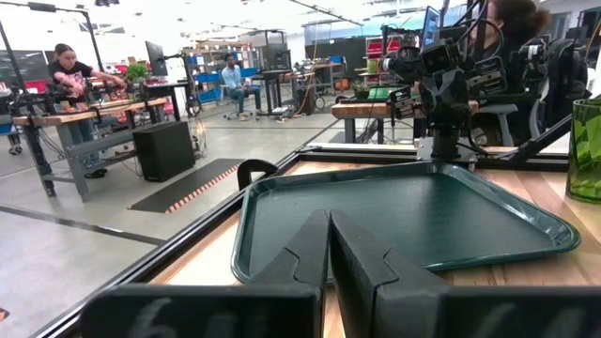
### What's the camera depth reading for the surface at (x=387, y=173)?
About 67.2 cm

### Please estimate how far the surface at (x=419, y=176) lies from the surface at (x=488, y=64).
About 24.9 cm

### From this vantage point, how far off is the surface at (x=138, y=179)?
About 358.6 cm

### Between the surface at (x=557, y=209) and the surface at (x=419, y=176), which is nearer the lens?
The surface at (x=557, y=209)

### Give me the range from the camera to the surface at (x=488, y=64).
About 49.9 cm

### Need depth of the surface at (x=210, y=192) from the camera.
About 302.3 cm

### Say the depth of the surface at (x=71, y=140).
About 299.2 cm

